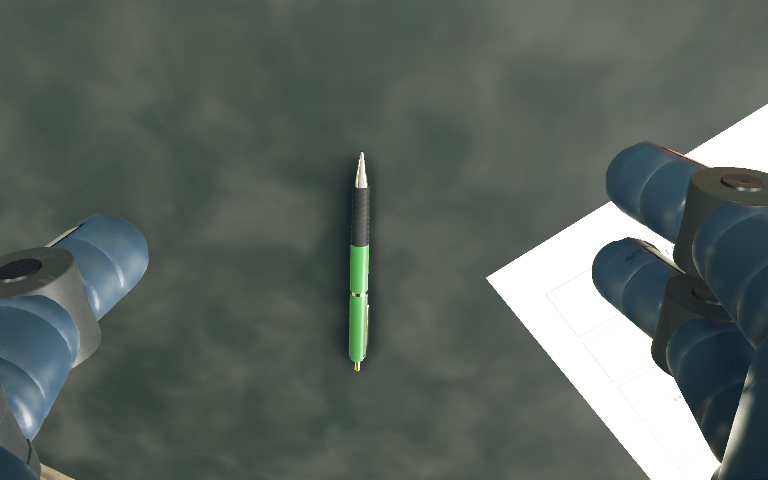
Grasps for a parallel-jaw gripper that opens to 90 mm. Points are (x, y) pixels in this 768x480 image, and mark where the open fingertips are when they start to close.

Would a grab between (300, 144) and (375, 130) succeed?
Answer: No

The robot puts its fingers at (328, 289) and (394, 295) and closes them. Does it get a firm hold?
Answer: Yes

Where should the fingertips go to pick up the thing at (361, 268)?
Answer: [[332, 269], [389, 269]]

